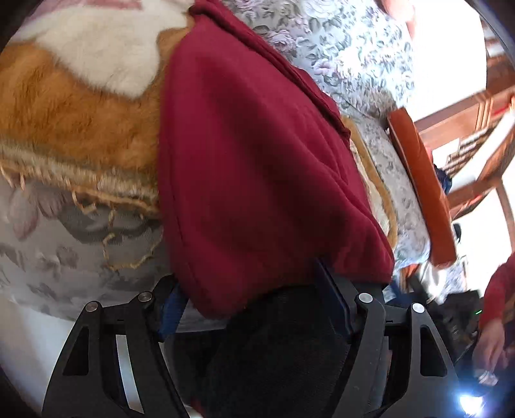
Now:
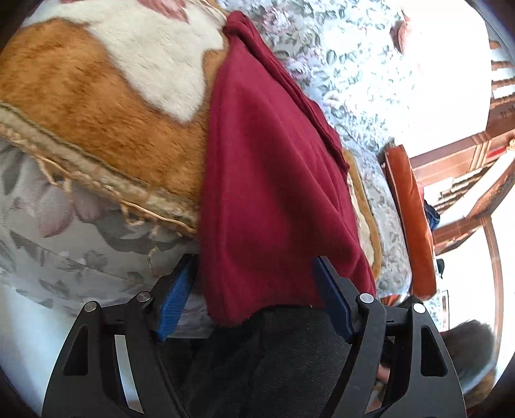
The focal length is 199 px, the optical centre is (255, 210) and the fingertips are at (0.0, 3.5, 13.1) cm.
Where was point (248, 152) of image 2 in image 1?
[213, 119]
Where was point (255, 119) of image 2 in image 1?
[221, 85]
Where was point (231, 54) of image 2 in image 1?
[194, 30]
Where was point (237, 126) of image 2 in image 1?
[196, 93]
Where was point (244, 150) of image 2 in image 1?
[207, 117]
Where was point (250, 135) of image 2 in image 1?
[216, 101]
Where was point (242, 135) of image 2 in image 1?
[204, 101]
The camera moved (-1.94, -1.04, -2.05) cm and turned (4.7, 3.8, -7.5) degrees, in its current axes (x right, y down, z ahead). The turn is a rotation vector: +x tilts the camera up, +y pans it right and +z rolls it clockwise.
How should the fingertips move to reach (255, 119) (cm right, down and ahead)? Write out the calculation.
Match in image 1: (221, 85)
Lens distortion: too large to triangulate
Estimated depth ≈ 11.7 cm
Right of the camera ≈ 0.0 cm
Down from the camera ≈ -5.8 cm
Offset = (right, down, depth) − fingertips = (0.0, -5.8, 11.7) − (0.0, 3.5, 13.1) = (0.0, -9.3, -1.4) cm
Between the fingers? no
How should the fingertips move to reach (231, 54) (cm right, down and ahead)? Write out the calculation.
Match in image 1: (194, 30)
Lens distortion: too large to triangulate
Estimated depth ≈ 14.9 cm
Right of the camera ≈ -2.3 cm
Down from the camera ≈ -15.2 cm
Offset = (right, down, depth) − fingertips = (-2.3, -15.2, 14.9) − (0.0, 3.5, 13.1) = (-2.3, -18.7, 1.8) cm
Between the fingers? no
